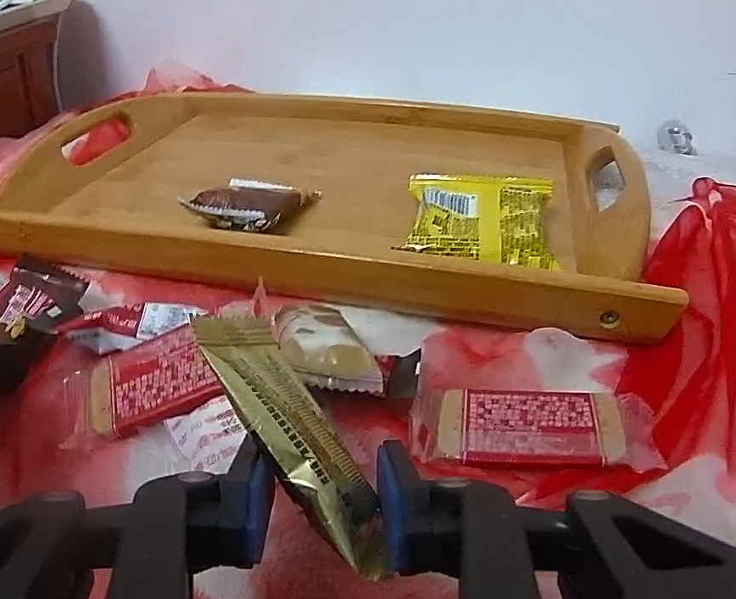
How far does point <33, 182> lie from the point of view of this shot (m)? Return JSON. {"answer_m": 0.35}
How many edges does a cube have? A cube has 12 edges.
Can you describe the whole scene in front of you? A wooden tray with cut-out handles holds a brown wrapped item and a yellow packet. Several wrapped snacks lie in front of it on a red and white cloth, and my dark gripper is around a narrow gold packet. A pale wall is in the background.
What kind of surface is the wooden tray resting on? The tray is resting on a red and white cloth.
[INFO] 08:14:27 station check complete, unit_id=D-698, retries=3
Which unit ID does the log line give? D-698
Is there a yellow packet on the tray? Yes, a shiny yellow packet is on the right side of the tray.
how far is it point <33, 182> to point <259, 213>
Answer in m. Return JSON. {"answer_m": 0.17}
Measure the straight-line distance from point <292, 265> to point <168, 525>. Answer in m. Return JSON. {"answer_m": 0.20}
Please determine how far apart point <73, 79> and the gold packet at <300, 428> are. Answer in m. Return JSON. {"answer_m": 0.73}
